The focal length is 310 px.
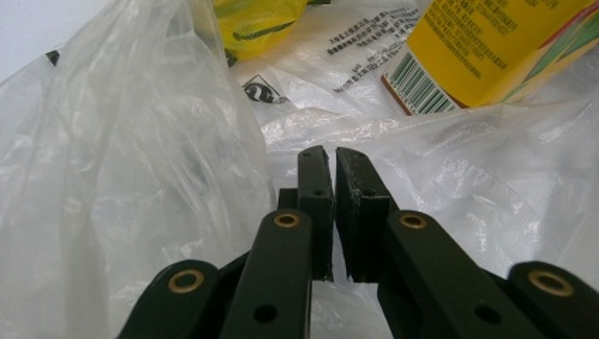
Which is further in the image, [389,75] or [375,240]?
[389,75]

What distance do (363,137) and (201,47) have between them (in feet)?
0.242

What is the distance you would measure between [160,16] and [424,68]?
0.110 m

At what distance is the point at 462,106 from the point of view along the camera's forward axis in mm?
118

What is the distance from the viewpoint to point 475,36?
0.104m

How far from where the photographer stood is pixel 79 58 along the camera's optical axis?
111 millimetres

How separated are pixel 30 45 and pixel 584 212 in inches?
9.16

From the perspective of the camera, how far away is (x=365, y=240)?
78 millimetres

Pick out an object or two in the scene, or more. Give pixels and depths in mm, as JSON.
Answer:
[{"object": "carton", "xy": [493, 48], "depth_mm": 101}]

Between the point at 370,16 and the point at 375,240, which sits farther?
the point at 370,16

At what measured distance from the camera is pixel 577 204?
0.430 feet

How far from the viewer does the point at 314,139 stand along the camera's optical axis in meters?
0.111

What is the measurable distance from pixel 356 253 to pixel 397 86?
0.090 metres

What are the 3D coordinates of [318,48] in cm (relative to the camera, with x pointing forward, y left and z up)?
(15.0, -0.9, 5.9)

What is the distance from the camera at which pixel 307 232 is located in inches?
2.70

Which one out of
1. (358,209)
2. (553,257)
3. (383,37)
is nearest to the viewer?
(358,209)

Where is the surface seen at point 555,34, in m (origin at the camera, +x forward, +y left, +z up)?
(0.090, -0.076, 0.040)

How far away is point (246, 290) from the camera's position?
0.176 ft
